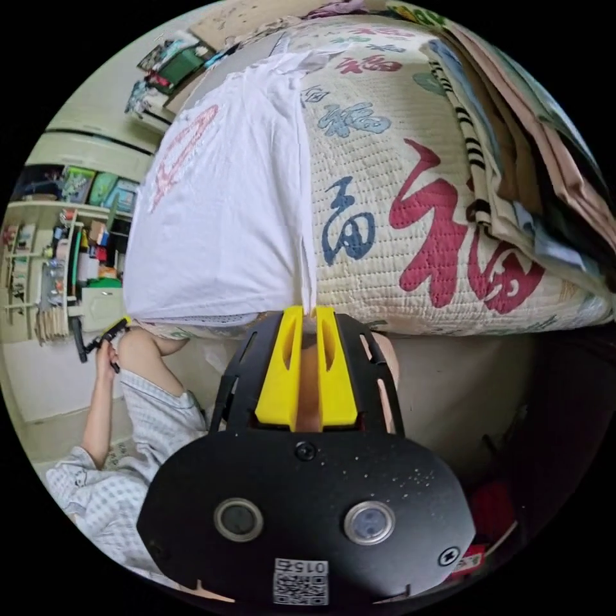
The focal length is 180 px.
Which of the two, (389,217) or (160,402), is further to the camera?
(160,402)

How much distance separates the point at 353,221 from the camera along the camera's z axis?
15.3cm

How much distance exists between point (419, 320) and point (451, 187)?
146 millimetres

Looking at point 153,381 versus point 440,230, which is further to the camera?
point 153,381

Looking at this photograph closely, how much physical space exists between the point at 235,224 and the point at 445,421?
0.923 meters

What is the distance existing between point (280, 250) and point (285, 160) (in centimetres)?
11.2

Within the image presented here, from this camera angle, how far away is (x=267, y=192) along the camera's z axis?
18.2cm

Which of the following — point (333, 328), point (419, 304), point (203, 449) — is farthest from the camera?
point (419, 304)

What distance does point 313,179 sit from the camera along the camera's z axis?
0.547 ft

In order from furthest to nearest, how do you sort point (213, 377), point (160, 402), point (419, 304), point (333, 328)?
point (213, 377), point (160, 402), point (419, 304), point (333, 328)

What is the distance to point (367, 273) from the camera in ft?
0.527

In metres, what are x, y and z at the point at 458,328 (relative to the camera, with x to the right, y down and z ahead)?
(0.186, 0.018, 0.180)

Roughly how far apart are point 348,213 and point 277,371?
15.2cm

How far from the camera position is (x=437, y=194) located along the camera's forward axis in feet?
0.394

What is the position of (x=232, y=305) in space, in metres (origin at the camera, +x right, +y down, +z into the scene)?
(-0.097, -0.011, 0.219)

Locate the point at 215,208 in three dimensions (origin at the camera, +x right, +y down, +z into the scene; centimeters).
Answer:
(-12.9, -14.5, 20.5)

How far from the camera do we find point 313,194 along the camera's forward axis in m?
0.167

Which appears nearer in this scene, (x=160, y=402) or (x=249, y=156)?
(x=249, y=156)

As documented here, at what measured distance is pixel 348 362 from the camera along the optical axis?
0.079 m

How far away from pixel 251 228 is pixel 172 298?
194 mm

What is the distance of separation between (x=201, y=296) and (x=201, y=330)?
0.171 meters

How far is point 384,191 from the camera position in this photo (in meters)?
0.139

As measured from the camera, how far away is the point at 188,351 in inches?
43.58
